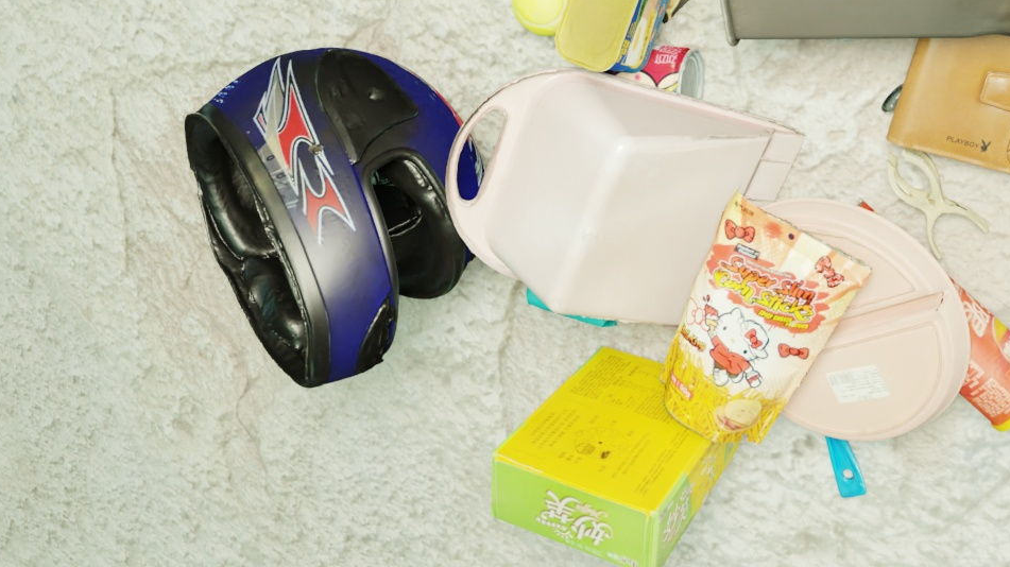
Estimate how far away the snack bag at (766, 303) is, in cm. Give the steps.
Endpoints: (805, 231), (692, 430)
Actual size ≈ 19.1 cm
Apparent size = √((805 − 692)² + (430 − 231)²) = 229 px
Focal length ≈ 970 px
Depth = focal length × actual size / apparent size = 970 × 19.1 / 229 = 80.9 cm
